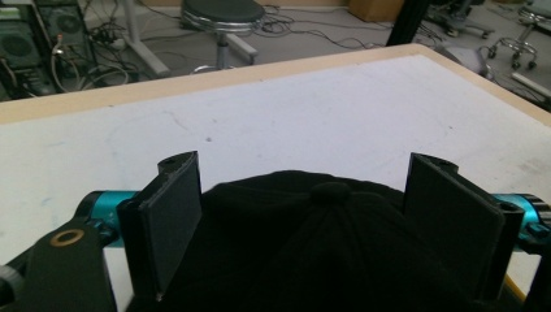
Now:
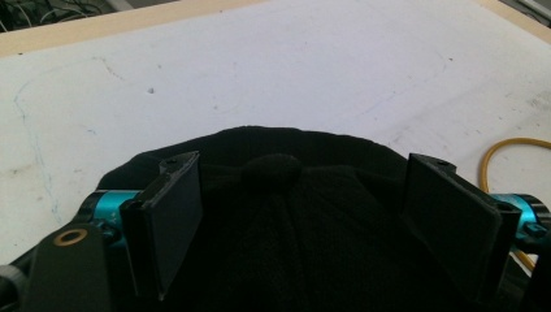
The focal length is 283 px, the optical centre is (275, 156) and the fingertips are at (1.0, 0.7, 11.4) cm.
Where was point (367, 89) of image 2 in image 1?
[381, 147]
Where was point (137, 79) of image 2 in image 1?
[197, 130]
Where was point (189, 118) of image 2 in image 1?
[239, 163]
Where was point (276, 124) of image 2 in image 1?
[313, 170]
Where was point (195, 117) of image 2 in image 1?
[244, 162]
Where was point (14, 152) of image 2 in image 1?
[108, 180]
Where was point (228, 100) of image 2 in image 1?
[269, 150]
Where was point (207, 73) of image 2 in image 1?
[252, 128]
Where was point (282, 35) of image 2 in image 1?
[311, 101]
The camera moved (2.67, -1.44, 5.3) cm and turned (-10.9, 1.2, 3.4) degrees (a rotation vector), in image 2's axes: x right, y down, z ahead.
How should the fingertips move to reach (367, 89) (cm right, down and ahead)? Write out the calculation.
In image 1: (381, 147)
Lens distortion: small
With the camera's turn undone = (381, 147) rotated by (10.9, -1.2, -3.4) degrees = (375, 86)
Shift in x = 375 - 367 = 8 px, too small to triangulate
Estimated depth ≈ 28.5 cm
Right of the camera = (x - centre x) * depth / focal length = (367 - 275) * 28.5 / 283 = 9.3 cm
Down from the camera = (y - centre y) * depth / focal length = (89 - 156) * 28.5 / 283 = -6.7 cm
From the fingertips = (right, down, depth) - fingertips = (9.3, -6.7, 28.5) - (1.0, 0.7, 11.4) = (8.3, -7.4, 17.1) cm
Would the fingertips close on that exact spot? no
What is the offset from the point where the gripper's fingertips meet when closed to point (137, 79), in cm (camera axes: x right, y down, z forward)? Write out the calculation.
In image 1: (197, 130)
Lens distortion: small
With the camera's turn undone = (197, 130) rotated by (10.9, -1.2, -3.4) degrees = (185, 79)
Shift in x = 185 - 137 = 48 px
Pixels from centre = 185 - 275 = -90 px
Depth = (focal length * move right - pixels from centre * move ahead) / shift = (283 * 2.67 - (-90) * 5.3) / 48 = (755.61 - (-477)) / 48 = 1232.61 / 48 = 25.7 cm
Right of the camera = (x - centre x) * depth / focal length = (137 - 275) * 25.7 / 283 = -12.5 cm
Down from the camera = (y - centre y) * depth / focal length = (79 - 156) * 25.7 / 283 = -7.0 cm
From the fingertips = (right, down, depth) - fingertips = (-12.5, -7.0, 25.7) - (1.0, 0.7, 11.4) = (-13.5, -7.7, 14.3) cm
Would the fingertips close on that exact spot? no
